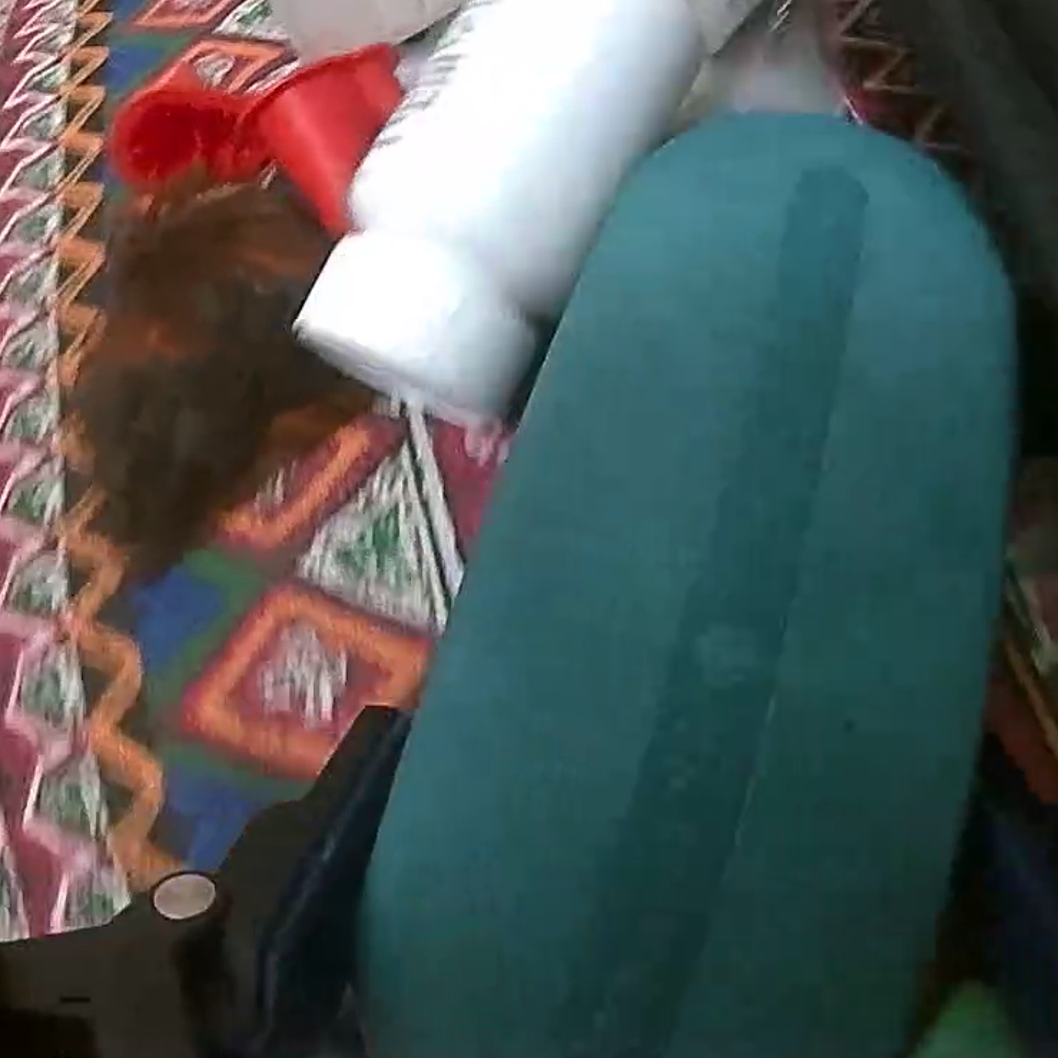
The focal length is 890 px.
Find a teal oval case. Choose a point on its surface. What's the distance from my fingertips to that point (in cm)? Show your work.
Where the fingertips would meet: at (659, 715), depth: about 13.1 cm
Teal oval case: at (659, 878), depth: about 7.9 cm
Forward = object depth - fingertip depth = 7.9 - 13.1 = -5.2 cm
Right of the fingertips: about 0.0 cm
Down from the fingertips: about 0.3 cm
Straight-line distance = sqrt(forward^2 + right^2 + down^2) = sqrt((-5.2)^2 + 0.0^2 + 0.3^2) = 5.2 cm
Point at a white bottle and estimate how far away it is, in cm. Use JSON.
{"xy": [571, 56], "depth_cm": 12.6}
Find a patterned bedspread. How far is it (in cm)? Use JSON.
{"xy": [46, 729], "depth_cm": 13.4}
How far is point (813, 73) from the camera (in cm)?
17.5
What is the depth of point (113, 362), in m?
0.163
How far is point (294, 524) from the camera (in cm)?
14.9
